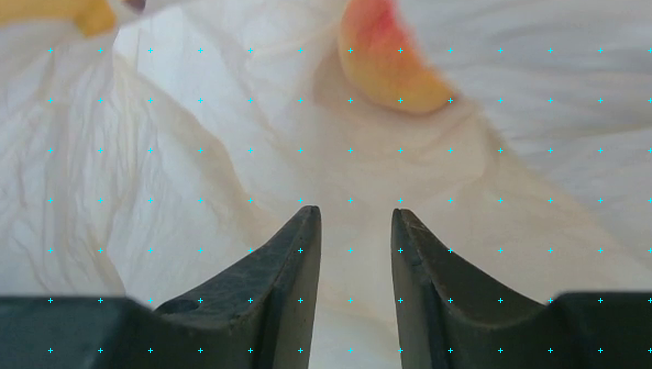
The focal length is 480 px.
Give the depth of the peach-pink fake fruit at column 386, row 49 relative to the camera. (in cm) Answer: roughly 23.7 centimetres
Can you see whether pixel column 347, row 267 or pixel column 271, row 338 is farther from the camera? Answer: pixel column 347, row 267
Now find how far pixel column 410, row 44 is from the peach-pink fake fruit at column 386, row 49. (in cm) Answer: roughly 1.3 centimetres
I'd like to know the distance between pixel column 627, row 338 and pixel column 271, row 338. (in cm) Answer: roughly 4.9 centimetres
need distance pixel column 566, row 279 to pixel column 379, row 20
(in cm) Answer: roughly 16.5 centimetres
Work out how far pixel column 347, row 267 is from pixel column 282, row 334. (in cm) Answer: roughly 20.8 centimetres
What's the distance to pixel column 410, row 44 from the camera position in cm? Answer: roughly 23.0 centimetres
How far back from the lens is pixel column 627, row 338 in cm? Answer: roughly 3.0 centimetres
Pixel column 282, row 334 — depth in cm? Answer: roughly 7.8 centimetres
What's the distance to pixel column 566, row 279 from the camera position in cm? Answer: roughly 24.0 centimetres
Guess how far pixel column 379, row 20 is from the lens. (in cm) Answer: roughly 23.9 centimetres
